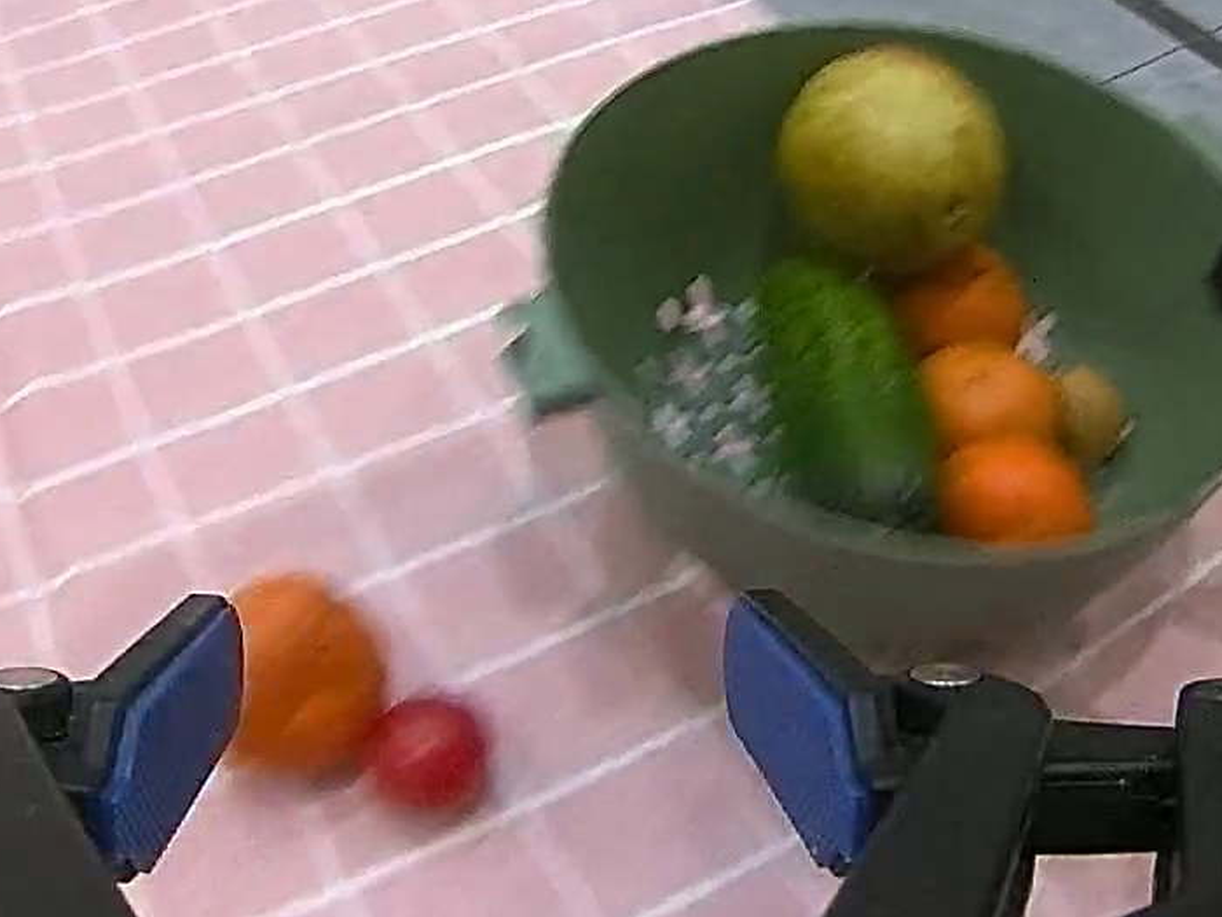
Assuming x increases rightward, does the cucumber have a smaller x-coordinate than the image's centre pixel?
a: no b: yes
a: no
As the camera sees it, on which side, left or right, is the cucumber free to be touched without a sideways swipe also catching the small brown fruit at [1091, 407]?
a: right b: left
b: left
In top-left-origin pixel coordinates, is the y of the yellow-green round fruit at [896, 163] minus the y of the cucumber positive or negative?
a: negative b: positive
a: negative
Asked to hand over the left-hand one of the two as seen in the picture, which would you give, the yellow-green round fruit at [896, 163] or the small brown fruit at [1091, 407]?
a: the small brown fruit b: the yellow-green round fruit
b: the yellow-green round fruit
